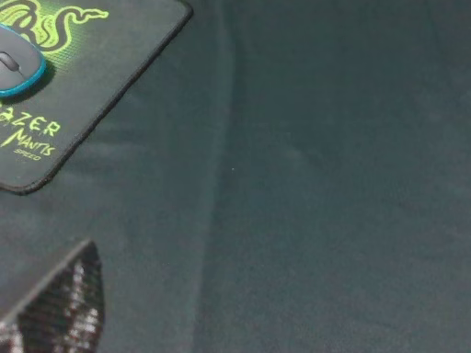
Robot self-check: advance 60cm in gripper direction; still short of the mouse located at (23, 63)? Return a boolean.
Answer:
False
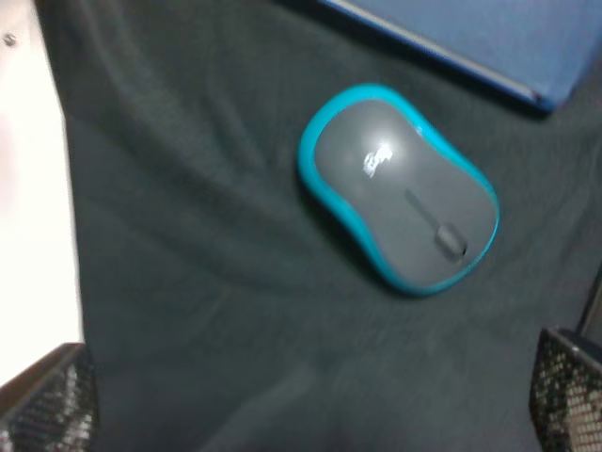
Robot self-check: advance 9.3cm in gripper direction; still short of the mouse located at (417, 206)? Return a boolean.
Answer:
True
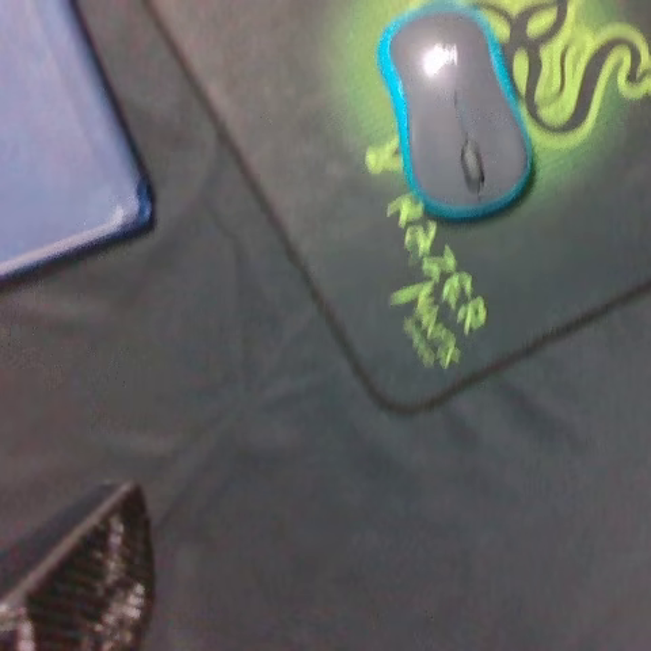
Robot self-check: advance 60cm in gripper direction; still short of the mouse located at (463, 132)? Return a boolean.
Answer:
False
